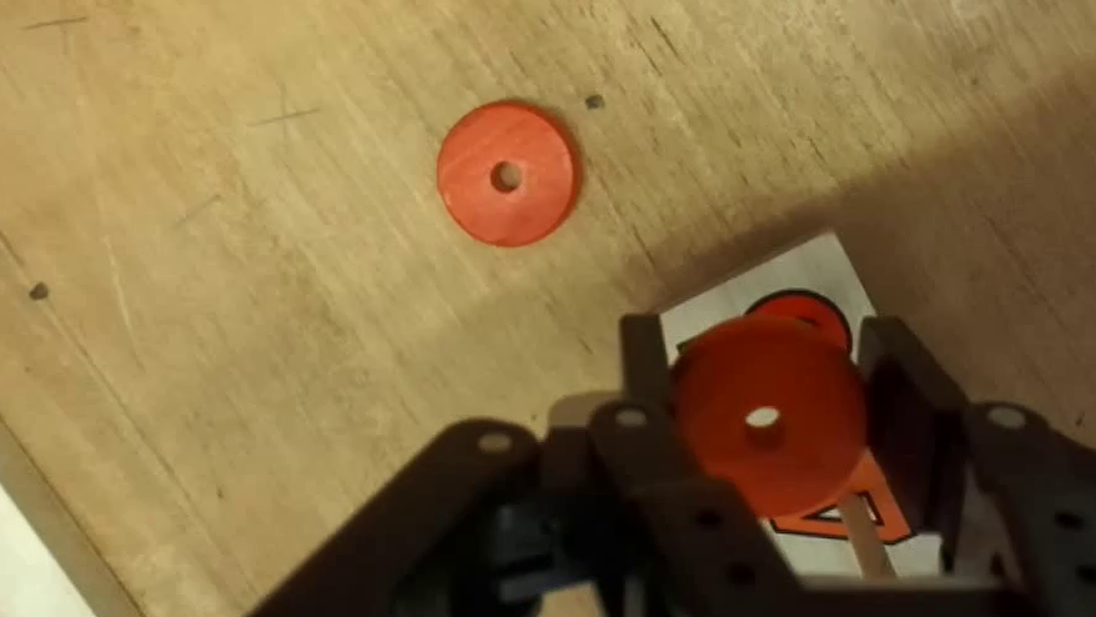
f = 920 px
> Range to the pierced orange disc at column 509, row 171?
23.8 centimeters, roughly.
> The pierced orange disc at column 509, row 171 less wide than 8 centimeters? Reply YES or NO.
YES.
